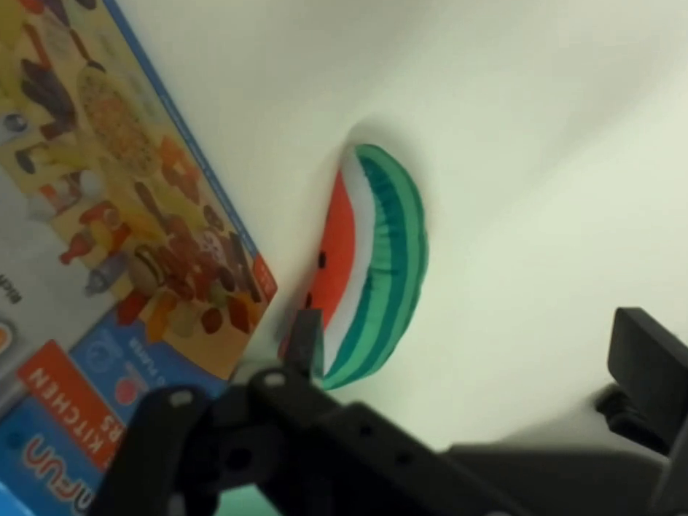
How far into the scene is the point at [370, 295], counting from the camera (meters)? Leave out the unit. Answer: 0.225
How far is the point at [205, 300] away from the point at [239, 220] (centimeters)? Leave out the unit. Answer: 5.7
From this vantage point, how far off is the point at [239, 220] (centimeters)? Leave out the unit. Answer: 27.4
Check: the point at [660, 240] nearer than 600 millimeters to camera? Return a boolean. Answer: True
